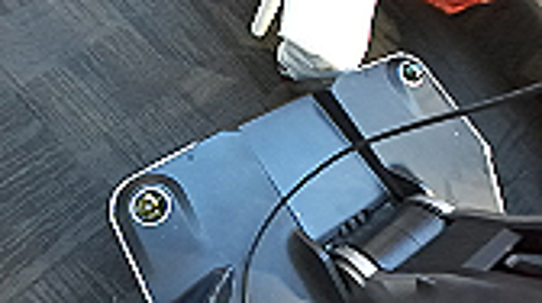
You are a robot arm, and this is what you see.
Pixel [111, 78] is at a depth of 27.0 in.
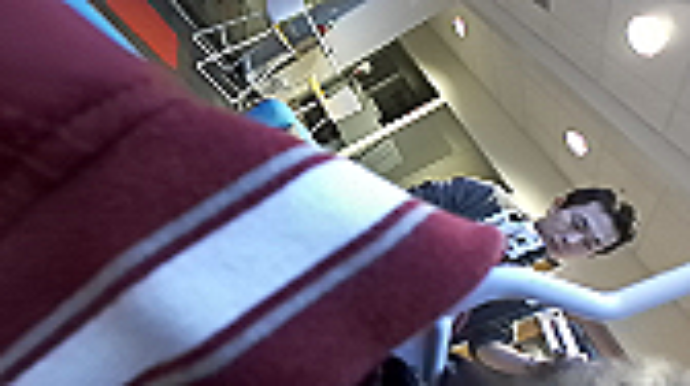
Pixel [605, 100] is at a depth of 93.4 in.
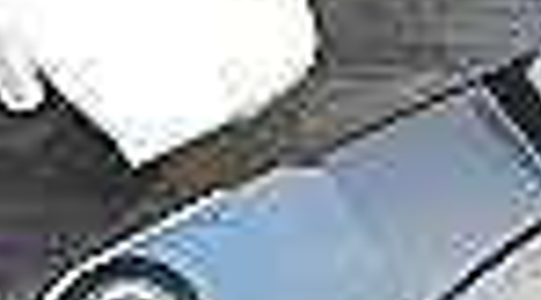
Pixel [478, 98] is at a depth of 22.2 in.
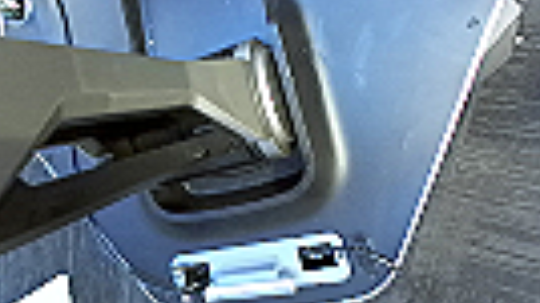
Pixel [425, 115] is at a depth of 14.2 in.
